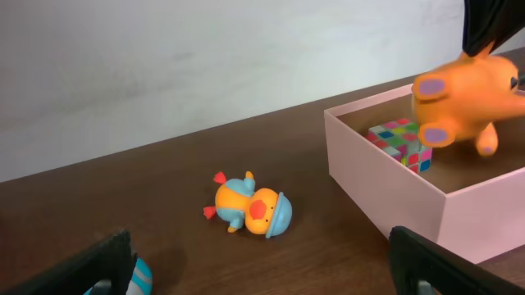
Must the end effector translate rightward to align with the yellow toy seen at 467,97?
Options: No | Yes
Answer: Yes
Determine the left-right offset of the duck toy seen at 257,209 from the fingertips.
Answer: left by 5 mm
Still short of the duck toy seen at 257,209 after the jaws advance 380 mm straight ahead?
Options: No | Yes
Answer: No
Determine if the end effector, advanced 170 mm along its pointing direction, would still be short of the yellow toy seen at 467,97.
Options: Yes | No
Answer: No
